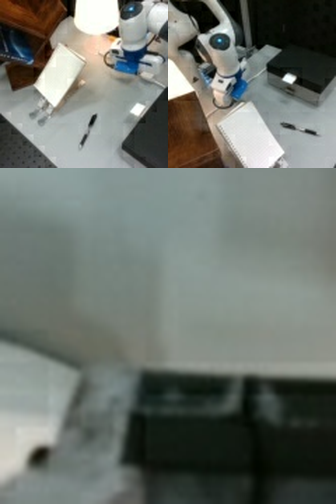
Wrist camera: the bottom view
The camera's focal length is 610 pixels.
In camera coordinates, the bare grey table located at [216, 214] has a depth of 7.5 cm.
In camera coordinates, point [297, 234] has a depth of 7.4 cm.
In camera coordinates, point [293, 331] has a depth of 7.9 cm.
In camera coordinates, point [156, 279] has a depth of 8.1 cm.
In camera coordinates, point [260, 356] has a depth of 8.2 cm.
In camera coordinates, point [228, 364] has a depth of 8.3 cm.
